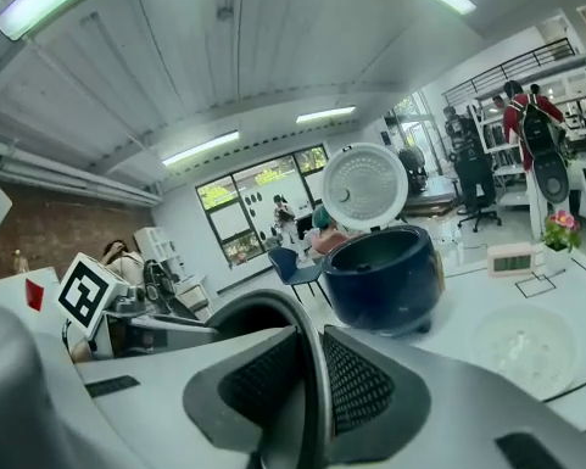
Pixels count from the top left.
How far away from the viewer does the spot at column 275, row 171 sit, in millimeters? It's roughly 4393 mm from the lens.
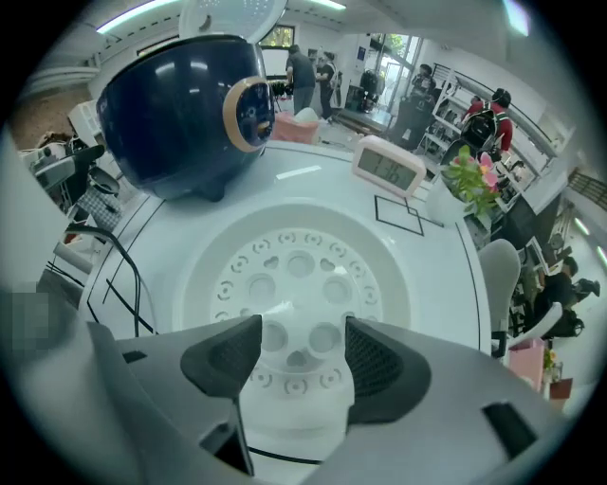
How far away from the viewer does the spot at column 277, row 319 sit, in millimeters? It's roughly 138 mm from the lens.
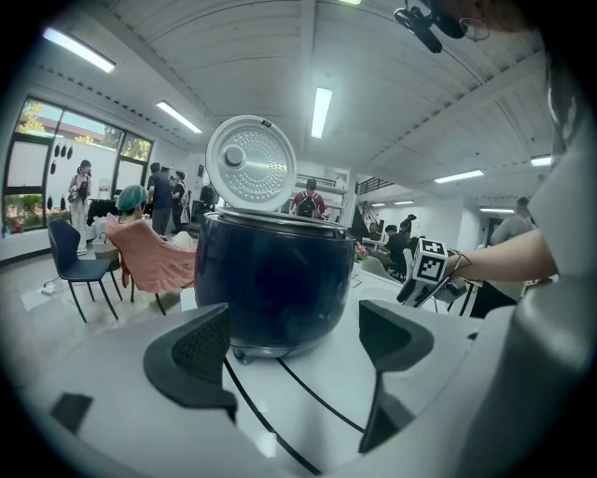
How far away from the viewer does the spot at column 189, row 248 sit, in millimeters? It's roughly 1096 mm from the lens.
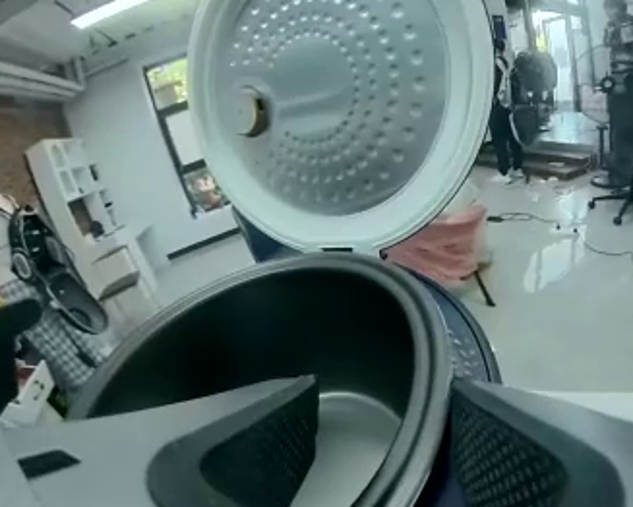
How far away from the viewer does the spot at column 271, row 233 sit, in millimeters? It's roughly 284 mm from the lens.
